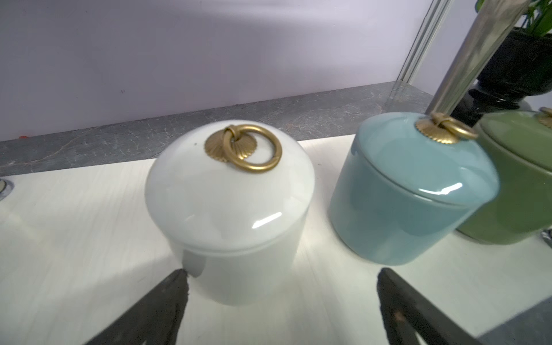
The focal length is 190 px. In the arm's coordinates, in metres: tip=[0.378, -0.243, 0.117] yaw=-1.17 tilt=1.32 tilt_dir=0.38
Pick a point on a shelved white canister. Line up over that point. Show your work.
Shelved white canister: at (230, 209)
Going straight down, the gripper lands at: (278, 279)
Offset right in the image ~ -0.020 m
Offset up in the image ~ 0.003 m
Image right, in the arm's axes = (cos(yaw), sin(yaw)) = (cos(-1.17), sin(-1.17)) = (0.390, -0.921)
Image up, in the arm's axes = (-sin(yaw), cos(yaw)) = (0.921, 0.390)
Move = offset right * image right + offset up * image up = -0.020 * (0.390, -0.921) + 0.003 * (0.921, 0.390) = (-0.005, 0.020) m
Target = tip + move = (0.378, -0.243) + (-0.005, 0.020) = (0.373, -0.223) m
Distance to move = sqrt((-0.005)**2 + 0.020**2) = 0.021 m
Lined up before moving (within 0.02 m)? 0.021 >= 0.02, so no
